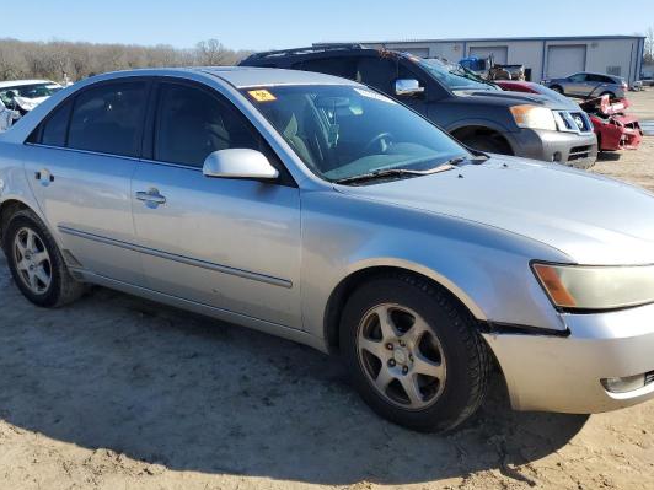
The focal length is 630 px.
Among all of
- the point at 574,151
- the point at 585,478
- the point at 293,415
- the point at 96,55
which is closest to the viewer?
the point at 585,478

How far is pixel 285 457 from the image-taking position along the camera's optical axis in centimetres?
273

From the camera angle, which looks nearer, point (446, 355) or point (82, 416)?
point (446, 355)

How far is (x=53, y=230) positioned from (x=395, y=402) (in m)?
2.63

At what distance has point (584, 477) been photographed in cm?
253

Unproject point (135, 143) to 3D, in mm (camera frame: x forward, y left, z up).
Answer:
(3781, 1128, 603)

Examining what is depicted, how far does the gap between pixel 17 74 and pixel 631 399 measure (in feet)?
220

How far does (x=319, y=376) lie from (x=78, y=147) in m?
2.17

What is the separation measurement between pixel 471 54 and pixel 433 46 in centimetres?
363

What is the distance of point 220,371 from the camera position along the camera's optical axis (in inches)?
139

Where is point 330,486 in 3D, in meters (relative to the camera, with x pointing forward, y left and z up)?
(2.54, -0.01, -0.97)

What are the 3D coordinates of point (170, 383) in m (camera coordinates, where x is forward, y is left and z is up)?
(3.41, 0.84, -0.74)

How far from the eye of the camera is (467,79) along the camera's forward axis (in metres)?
8.26

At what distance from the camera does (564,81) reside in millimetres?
29875

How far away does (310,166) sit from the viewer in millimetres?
3155

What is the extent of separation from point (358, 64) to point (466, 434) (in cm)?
594

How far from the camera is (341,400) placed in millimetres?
3166

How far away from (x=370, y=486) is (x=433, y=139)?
7.15ft

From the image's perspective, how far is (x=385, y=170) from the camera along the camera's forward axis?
3.29m

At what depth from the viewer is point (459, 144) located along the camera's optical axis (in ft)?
13.2

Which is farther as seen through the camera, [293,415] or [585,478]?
[293,415]

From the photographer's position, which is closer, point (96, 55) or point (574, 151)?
point (574, 151)

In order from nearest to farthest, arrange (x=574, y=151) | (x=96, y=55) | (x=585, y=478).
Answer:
1. (x=585, y=478)
2. (x=574, y=151)
3. (x=96, y=55)
